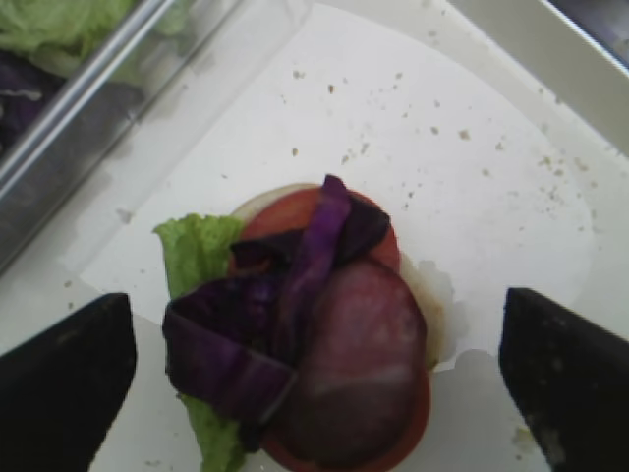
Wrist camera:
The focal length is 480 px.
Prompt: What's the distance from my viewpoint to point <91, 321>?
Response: Around 9.4 cm.

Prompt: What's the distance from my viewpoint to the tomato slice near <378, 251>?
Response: Around 15.3 cm.

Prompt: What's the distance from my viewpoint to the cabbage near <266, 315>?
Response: Around 13.4 cm.

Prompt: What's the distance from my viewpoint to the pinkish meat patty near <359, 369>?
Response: Around 14.1 cm.

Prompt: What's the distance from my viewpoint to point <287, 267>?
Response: Around 13.9 cm.

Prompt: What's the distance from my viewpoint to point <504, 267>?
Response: Around 17.7 cm.

